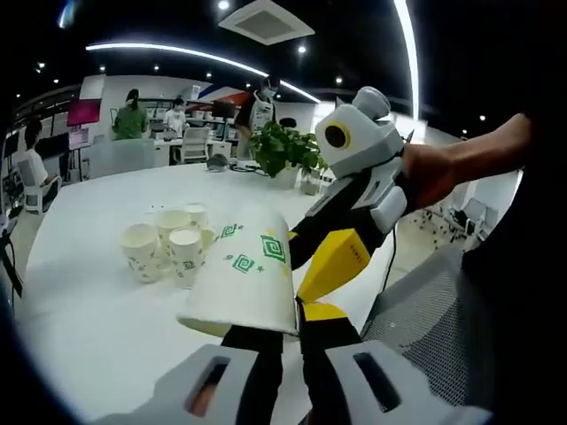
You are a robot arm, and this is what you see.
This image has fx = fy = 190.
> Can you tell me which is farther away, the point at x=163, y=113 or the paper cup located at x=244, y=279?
The point at x=163, y=113 is farther.
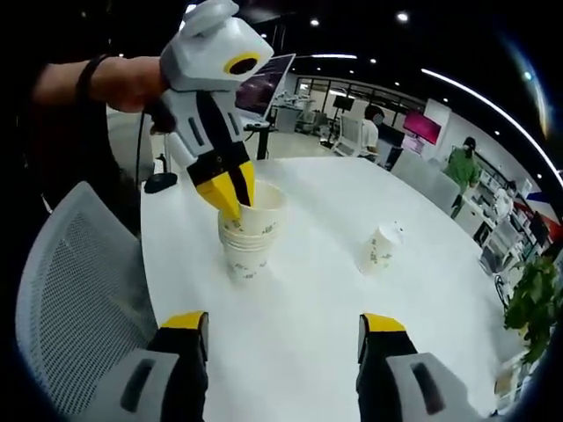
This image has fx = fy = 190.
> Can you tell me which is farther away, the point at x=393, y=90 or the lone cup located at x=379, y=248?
The point at x=393, y=90 is farther.
